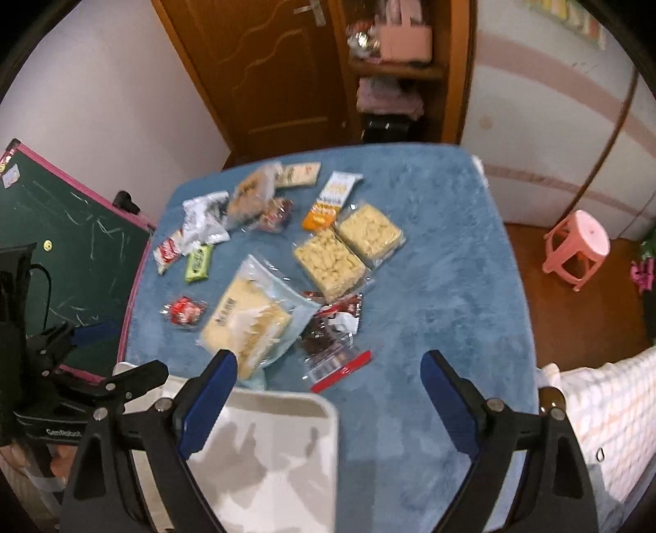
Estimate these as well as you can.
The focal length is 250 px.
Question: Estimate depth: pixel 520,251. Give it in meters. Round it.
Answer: Depth: 0.98 m.

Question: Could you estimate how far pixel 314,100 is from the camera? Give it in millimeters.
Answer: It's roughly 1169 mm from the lens.

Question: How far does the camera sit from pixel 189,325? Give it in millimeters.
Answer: That's 347 mm.

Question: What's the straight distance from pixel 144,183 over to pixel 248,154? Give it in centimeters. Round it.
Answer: About 89 cm, straight-line.

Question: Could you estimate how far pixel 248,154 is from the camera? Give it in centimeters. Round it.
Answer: Maybe 157 cm.

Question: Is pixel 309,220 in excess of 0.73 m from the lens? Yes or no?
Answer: No.

